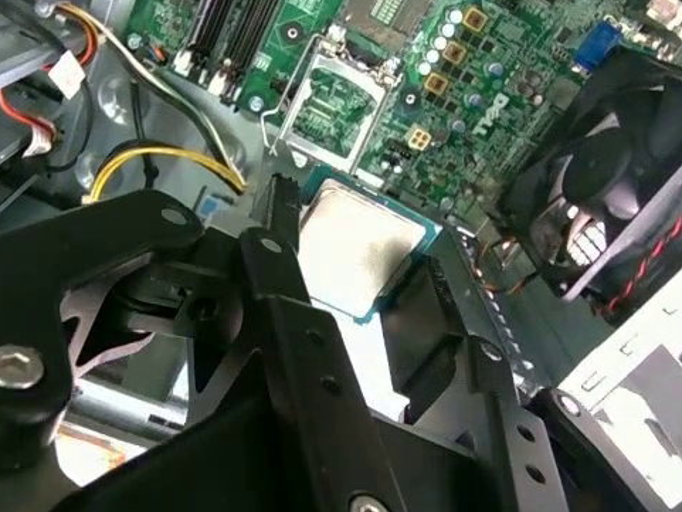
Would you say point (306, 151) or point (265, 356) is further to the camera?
point (306, 151)

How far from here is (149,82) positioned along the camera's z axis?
30.8cm

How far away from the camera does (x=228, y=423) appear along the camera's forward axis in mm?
76

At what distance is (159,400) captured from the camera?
0.234 m

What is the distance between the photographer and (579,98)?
0.278m

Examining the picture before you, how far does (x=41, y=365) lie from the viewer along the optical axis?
65mm

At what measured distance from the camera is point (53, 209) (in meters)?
0.345

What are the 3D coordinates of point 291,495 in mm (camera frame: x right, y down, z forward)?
(-6, 29, 67)

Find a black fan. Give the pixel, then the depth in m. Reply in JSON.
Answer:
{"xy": [628, 173], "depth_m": 0.230}

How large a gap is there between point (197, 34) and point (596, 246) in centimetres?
21.7

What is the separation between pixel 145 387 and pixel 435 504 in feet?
0.608

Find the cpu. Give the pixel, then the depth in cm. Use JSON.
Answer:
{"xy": [353, 248], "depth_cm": 15.2}

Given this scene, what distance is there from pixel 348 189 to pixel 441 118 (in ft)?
0.673

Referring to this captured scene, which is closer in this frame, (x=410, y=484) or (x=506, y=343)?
(x=410, y=484)

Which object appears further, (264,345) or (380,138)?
(380,138)

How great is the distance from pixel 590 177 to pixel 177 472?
0.740 feet

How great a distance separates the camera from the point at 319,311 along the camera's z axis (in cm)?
9.9

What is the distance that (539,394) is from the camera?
122mm

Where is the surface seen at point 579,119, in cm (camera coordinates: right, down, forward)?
(11.5, -6.5, 28.0)
